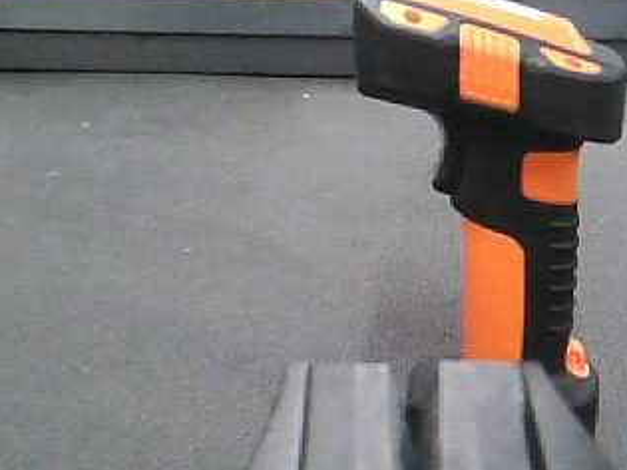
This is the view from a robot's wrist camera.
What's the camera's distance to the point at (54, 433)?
Approx. 16.7in.
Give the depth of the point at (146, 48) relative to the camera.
Approx. 38.5in.
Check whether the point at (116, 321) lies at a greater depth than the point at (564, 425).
Yes.
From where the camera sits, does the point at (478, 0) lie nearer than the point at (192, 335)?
Yes.
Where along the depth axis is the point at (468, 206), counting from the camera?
Approx. 13.6in.
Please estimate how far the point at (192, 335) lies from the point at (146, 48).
Approx. 21.5in.
